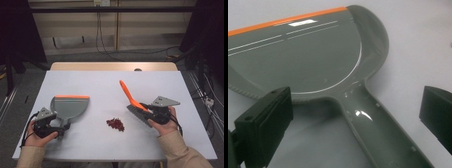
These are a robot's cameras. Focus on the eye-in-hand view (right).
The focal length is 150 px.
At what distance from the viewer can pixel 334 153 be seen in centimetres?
11.9

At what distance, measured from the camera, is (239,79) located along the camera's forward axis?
145 mm

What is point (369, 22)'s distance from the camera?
191 mm

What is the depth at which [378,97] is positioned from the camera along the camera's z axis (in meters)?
0.15

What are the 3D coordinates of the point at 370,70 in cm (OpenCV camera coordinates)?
(3.2, -1.4, 16.0)

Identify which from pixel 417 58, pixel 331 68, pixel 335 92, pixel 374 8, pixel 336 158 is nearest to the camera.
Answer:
pixel 336 158

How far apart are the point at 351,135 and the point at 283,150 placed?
0.06 metres

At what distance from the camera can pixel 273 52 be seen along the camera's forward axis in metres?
0.17

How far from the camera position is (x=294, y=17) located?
20.5 cm

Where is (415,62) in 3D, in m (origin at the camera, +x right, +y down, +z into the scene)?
(0.091, -0.027, 0.183)

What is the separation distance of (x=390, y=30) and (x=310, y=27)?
112 mm

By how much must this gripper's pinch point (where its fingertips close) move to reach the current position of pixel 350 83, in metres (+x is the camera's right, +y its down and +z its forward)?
(0.000, -0.008, 0.036)

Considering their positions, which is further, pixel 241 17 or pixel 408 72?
pixel 241 17

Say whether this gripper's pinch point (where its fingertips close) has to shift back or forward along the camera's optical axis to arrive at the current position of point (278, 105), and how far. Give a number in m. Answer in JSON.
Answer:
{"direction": "back", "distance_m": 0.042}

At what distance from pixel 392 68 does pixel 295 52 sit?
0.11 m

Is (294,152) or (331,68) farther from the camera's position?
(331,68)

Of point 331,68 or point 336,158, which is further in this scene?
point 331,68

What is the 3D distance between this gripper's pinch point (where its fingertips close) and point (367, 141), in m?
0.04

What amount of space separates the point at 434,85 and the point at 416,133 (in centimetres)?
6.3

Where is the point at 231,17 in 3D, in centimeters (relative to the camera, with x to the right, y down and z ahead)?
(-14.5, -8.9, 20.2)

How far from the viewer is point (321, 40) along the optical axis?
0.614ft

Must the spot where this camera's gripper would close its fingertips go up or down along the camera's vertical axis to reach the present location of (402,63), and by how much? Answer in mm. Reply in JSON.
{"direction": "up", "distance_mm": 31}

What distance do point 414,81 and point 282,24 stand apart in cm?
17.4

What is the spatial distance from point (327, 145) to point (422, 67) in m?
0.14

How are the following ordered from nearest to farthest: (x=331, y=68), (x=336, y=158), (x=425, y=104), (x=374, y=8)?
1. (x=425, y=104)
2. (x=336, y=158)
3. (x=331, y=68)
4. (x=374, y=8)

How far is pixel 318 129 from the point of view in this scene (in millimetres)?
129

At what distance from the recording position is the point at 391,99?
15.1 cm
